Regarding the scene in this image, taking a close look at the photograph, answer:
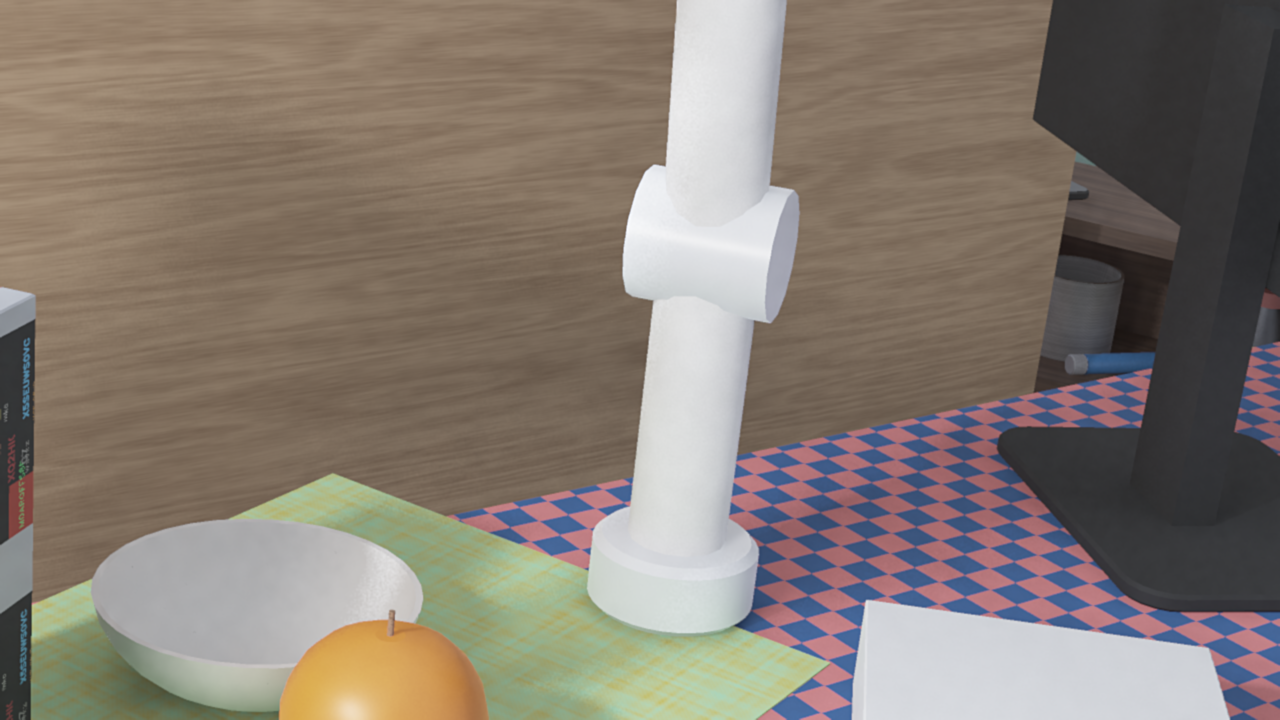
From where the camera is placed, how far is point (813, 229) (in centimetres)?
171.1

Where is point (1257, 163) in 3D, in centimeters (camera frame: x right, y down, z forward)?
(31.1, -9.9, 113.2)

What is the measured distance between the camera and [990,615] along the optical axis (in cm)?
109.8

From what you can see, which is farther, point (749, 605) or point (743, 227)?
point (749, 605)

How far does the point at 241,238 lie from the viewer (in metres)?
1.404

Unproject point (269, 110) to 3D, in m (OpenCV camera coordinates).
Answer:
(-0.228, -0.154, 1.384)

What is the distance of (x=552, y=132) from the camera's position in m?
1.525

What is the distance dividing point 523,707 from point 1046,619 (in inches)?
11.21

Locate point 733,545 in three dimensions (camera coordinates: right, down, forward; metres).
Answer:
(0.044, 0.087, 1.058)

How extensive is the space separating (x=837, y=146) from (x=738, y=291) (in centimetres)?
73.1

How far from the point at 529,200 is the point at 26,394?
0.718 m

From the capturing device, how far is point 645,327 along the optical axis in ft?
5.378

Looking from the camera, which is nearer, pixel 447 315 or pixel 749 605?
pixel 749 605

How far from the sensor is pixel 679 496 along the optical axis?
103.0 cm

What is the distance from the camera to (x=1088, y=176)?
83.44 inches

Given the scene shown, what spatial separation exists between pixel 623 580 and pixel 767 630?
76 millimetres

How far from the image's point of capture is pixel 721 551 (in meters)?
1.050

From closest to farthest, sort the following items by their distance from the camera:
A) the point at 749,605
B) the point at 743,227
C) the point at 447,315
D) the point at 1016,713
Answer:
1. the point at 1016,713
2. the point at 743,227
3. the point at 749,605
4. the point at 447,315

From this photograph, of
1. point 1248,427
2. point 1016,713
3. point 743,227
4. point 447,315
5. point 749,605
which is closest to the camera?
point 1016,713

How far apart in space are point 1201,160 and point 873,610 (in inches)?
13.47

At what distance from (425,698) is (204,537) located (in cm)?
21.0

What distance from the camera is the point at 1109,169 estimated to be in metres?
1.345
